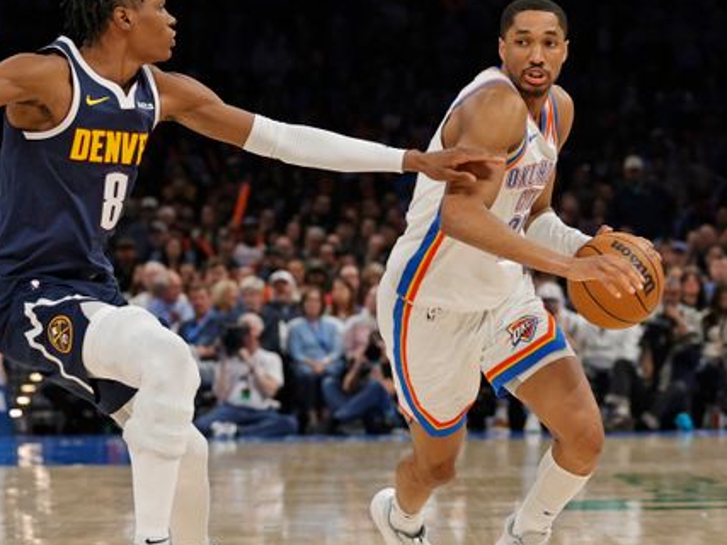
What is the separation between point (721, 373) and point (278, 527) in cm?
811

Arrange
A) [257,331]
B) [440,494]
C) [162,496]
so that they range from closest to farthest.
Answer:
[162,496]
[440,494]
[257,331]

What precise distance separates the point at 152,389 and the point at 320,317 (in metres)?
9.91

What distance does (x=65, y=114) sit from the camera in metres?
5.23

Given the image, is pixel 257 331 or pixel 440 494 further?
pixel 257 331

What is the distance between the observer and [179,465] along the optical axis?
5.29 meters

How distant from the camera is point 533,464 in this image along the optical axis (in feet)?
36.4

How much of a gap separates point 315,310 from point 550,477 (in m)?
9.03

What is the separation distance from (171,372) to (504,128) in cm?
138

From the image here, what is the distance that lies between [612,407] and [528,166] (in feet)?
30.3

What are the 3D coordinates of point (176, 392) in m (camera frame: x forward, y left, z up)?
(4.96, 0.51, -0.33)

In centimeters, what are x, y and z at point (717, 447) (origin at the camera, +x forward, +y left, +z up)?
(1251, -243, -120)

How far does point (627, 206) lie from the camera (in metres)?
18.4

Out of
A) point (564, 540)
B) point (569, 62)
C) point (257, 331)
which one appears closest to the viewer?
point (564, 540)

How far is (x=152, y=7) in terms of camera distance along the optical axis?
5379 millimetres

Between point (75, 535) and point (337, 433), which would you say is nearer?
point (75, 535)

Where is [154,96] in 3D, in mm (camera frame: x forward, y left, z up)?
(5458, 629, 529)

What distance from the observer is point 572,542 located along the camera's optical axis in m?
7.01

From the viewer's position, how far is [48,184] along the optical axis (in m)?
5.29

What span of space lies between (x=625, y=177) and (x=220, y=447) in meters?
7.24

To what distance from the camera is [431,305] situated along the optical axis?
588 cm

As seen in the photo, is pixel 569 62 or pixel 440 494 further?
pixel 569 62

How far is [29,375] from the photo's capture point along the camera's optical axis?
15171 millimetres
